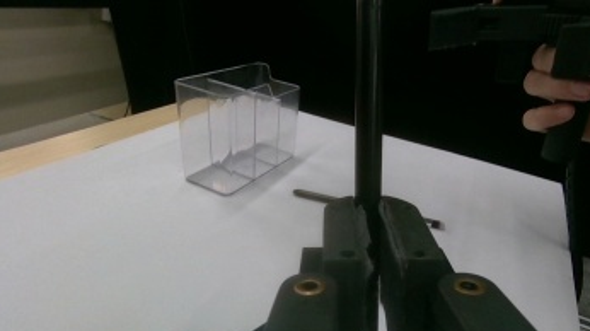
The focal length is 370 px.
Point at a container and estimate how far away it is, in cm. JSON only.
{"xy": [237, 128], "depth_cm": 34.0}
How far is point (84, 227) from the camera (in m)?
0.30
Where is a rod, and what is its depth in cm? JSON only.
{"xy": [367, 103], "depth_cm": 8.7}
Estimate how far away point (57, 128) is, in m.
1.44
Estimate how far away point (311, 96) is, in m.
1.15
